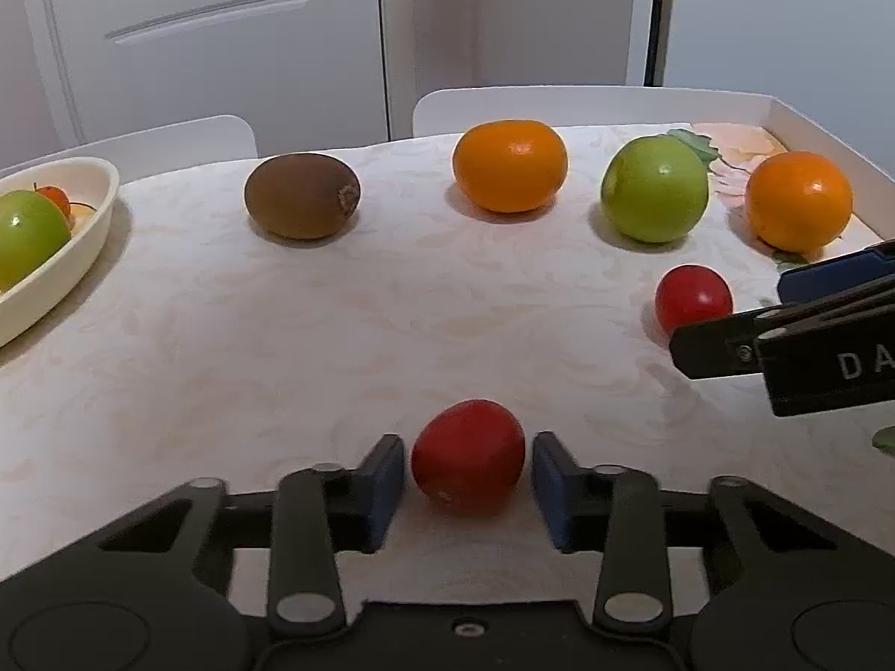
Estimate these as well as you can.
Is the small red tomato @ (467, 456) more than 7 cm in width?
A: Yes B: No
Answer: B: No
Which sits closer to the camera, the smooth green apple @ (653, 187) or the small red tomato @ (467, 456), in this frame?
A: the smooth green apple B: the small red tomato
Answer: B: the small red tomato
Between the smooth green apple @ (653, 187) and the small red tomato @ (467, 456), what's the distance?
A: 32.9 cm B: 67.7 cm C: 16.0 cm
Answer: C: 16.0 cm
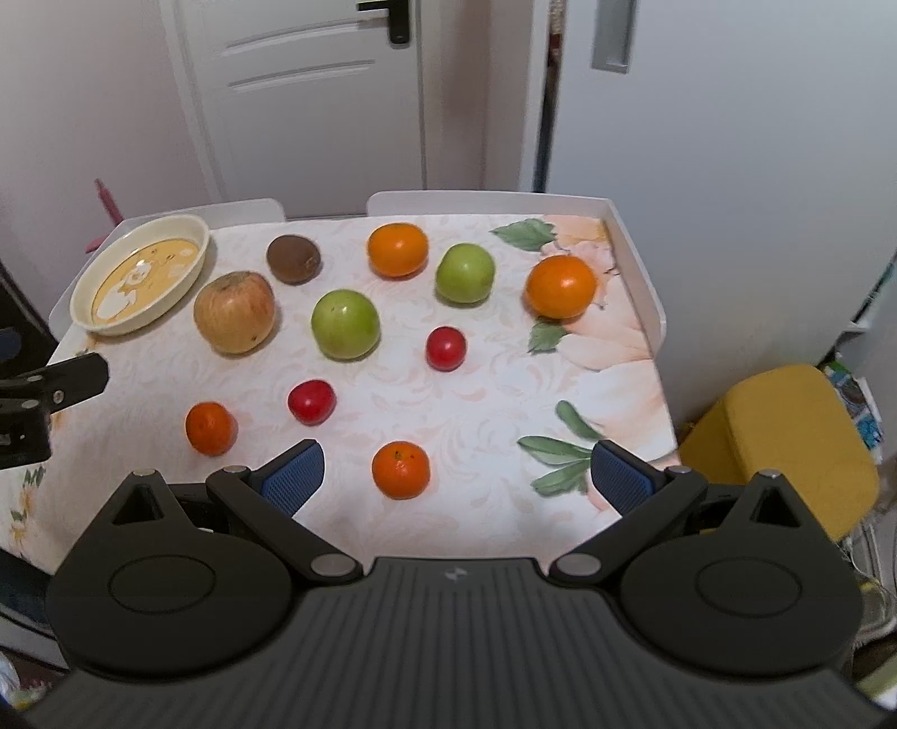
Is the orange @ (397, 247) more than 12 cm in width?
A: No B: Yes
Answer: A: No
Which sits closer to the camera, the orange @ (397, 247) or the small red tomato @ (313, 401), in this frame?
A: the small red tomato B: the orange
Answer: A: the small red tomato
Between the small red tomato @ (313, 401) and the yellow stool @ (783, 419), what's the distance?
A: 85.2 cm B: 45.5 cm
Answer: A: 85.2 cm
